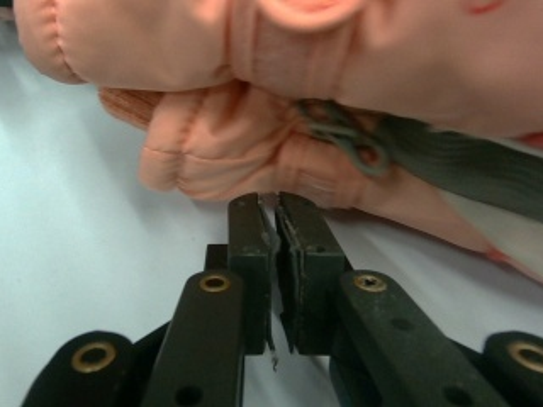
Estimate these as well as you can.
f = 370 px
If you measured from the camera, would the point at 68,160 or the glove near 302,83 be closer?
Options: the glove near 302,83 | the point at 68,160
the glove near 302,83
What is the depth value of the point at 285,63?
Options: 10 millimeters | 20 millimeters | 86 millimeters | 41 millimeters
86 millimeters
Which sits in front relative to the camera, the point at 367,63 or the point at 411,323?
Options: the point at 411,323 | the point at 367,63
the point at 411,323
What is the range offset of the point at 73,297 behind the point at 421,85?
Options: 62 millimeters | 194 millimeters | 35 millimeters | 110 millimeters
35 millimeters
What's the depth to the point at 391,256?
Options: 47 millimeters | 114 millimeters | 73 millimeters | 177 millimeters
114 millimeters
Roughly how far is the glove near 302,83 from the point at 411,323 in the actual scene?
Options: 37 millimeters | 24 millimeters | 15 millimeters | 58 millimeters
58 millimeters
